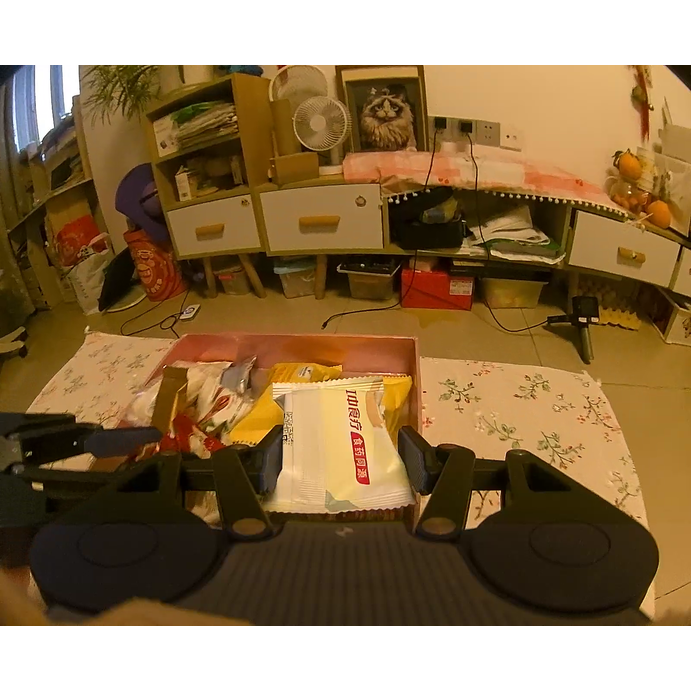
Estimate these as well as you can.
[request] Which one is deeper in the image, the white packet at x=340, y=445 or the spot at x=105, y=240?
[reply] spot at x=105, y=240
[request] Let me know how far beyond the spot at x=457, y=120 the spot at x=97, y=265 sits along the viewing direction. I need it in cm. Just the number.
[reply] 40.8
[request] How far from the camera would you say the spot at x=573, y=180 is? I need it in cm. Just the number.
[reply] 65.9
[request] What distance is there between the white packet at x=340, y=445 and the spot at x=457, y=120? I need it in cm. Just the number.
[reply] 112.3
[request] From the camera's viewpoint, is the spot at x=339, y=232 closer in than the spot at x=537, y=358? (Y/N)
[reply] N
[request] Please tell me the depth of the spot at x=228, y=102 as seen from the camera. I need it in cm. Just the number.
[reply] 69.9
